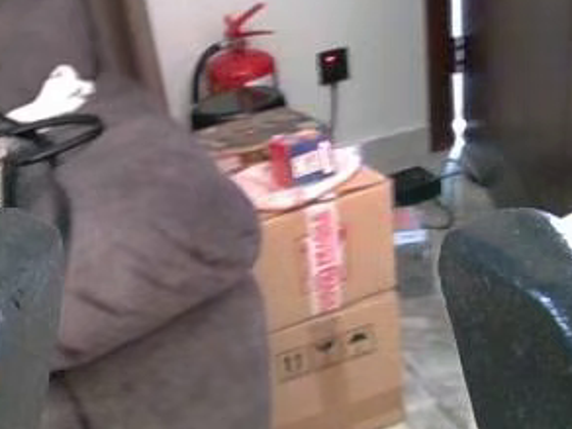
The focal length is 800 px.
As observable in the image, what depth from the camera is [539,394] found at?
0.255 ft

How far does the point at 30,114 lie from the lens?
1.059 metres

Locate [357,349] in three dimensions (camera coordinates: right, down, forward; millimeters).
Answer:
(99, 194, 1158)

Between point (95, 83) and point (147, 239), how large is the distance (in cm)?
46.1

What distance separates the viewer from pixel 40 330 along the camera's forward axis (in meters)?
0.086

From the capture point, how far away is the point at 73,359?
0.763 m

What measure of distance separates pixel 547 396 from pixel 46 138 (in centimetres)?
96.0

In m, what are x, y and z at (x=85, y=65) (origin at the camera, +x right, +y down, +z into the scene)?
(-0.302, -0.223, 1.161)

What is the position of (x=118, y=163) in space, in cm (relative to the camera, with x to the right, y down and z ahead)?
(-18.9, -5.6, 87.5)

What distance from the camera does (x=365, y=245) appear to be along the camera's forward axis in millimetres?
1105

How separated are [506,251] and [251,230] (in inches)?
28.50

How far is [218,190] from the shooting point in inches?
32.35

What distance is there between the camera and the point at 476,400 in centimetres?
9.7

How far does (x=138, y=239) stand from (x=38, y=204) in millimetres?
149

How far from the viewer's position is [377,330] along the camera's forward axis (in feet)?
3.811

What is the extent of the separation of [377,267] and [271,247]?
0.559 ft

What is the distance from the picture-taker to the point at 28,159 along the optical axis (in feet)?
2.968
